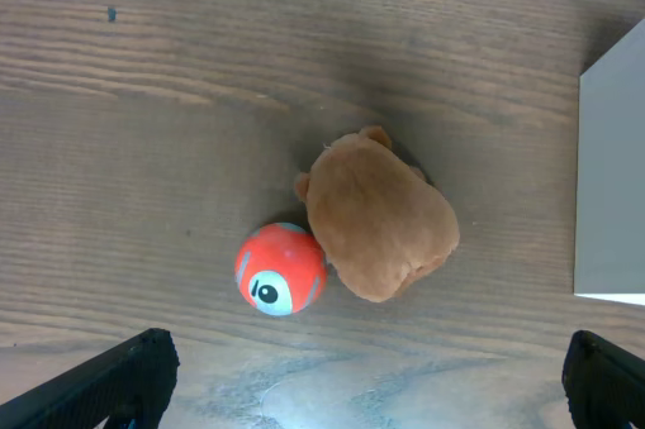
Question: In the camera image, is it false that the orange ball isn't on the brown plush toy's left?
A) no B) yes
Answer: B) yes

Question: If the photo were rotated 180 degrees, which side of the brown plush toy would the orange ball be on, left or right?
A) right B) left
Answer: A) right

